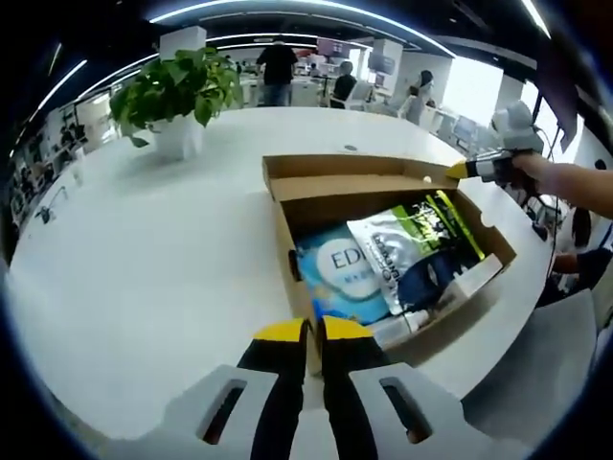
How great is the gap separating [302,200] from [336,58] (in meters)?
3.514

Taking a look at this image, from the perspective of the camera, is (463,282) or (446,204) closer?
(463,282)

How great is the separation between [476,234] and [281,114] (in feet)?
2.756

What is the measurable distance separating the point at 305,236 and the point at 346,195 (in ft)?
0.218

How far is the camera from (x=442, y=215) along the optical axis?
0.772 feet

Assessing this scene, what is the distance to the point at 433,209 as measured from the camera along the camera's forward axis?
0.794 ft

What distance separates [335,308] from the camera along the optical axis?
184 mm

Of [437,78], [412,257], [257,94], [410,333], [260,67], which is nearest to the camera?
[410,333]

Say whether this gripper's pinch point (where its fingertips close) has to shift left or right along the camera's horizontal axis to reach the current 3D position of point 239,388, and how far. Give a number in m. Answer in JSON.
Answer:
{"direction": "left", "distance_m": 0.023}

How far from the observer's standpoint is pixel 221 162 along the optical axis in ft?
1.391

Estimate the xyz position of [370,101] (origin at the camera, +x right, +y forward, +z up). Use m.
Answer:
(0.928, 2.771, 2.097)

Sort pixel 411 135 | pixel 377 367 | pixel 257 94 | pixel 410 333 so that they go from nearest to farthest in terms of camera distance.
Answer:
pixel 377 367, pixel 410 333, pixel 411 135, pixel 257 94

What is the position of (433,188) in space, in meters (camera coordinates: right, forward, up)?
(0.174, 0.254, 0.058)

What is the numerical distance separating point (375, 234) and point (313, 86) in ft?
10.279

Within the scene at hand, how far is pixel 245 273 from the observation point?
0.763ft

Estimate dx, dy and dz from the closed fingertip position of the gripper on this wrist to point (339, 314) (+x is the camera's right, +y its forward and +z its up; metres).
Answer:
(0.027, 0.055, -0.032)

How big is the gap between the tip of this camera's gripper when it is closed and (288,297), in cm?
9.3

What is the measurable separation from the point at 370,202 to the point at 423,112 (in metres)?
4.348

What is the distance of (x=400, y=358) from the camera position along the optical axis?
17.1 centimetres

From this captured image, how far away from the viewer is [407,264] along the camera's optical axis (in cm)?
20.1

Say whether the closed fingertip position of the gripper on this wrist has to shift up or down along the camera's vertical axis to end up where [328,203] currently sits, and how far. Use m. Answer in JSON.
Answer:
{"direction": "up", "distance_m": 0.077}

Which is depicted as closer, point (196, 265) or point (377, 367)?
point (377, 367)

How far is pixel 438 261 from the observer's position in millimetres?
199

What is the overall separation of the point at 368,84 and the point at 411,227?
2898mm

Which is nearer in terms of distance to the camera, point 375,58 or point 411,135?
point 411,135

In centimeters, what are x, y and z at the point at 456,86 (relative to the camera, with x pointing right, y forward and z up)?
(358.3, 316.2, 355.9)

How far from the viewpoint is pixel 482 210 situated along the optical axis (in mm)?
412
